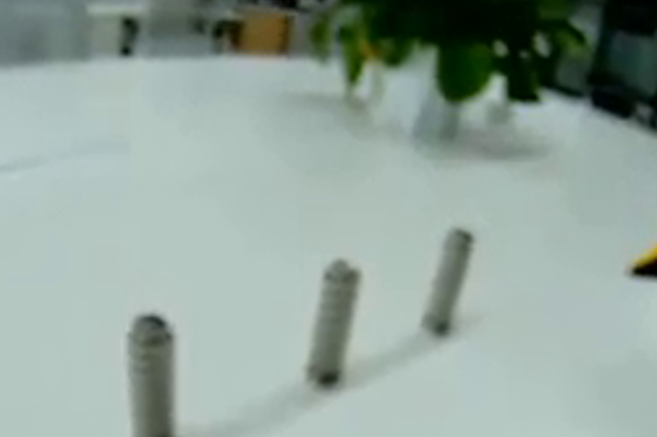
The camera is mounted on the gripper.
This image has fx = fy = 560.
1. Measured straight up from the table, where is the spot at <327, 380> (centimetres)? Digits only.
0.0
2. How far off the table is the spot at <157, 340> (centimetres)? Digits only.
5.5
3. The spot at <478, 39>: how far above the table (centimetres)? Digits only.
14.4
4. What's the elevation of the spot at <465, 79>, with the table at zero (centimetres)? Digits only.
9.3
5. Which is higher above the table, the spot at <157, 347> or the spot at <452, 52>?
spot at <452, 52>
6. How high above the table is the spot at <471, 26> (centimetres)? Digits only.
15.8
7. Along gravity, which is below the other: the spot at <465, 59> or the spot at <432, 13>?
spot at <465, 59>
